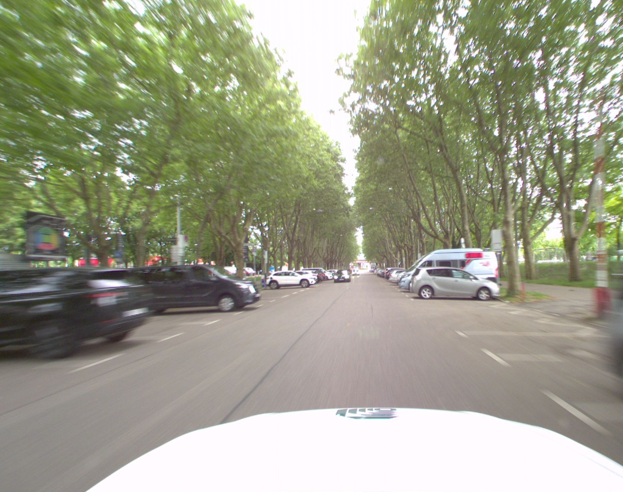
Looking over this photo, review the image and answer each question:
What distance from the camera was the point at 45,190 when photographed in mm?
26675

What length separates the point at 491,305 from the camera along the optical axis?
47.8 feet

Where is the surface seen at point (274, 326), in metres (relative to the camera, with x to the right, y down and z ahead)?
(-0.92, 2.21, 10.32)

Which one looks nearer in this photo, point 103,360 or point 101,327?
point 103,360

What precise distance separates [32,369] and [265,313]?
7.43m

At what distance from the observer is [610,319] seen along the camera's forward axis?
12.3 feet

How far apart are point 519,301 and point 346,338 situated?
38.3ft

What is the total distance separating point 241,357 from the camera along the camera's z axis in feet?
22.2

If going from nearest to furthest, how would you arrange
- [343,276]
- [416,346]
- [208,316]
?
[416,346]
[208,316]
[343,276]

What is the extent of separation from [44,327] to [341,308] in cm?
906

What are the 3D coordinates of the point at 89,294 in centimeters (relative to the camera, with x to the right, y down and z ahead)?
(-422, 95, 782)

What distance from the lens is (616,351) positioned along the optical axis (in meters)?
3.77

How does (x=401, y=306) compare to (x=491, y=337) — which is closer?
(x=491, y=337)

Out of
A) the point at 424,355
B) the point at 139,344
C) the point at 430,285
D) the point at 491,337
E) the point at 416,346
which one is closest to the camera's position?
the point at 424,355

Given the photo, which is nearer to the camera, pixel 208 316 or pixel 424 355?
pixel 424 355

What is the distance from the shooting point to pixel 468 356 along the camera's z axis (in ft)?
19.6

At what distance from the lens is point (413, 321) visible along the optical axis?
10423mm

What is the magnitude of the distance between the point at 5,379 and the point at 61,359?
4.57 ft

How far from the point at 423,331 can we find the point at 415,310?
4.46m

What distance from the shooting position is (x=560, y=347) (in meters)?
6.65

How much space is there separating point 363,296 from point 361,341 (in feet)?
38.9

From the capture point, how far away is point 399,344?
23.5ft

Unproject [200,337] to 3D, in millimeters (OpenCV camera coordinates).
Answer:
(-2603, 2203, 9314)
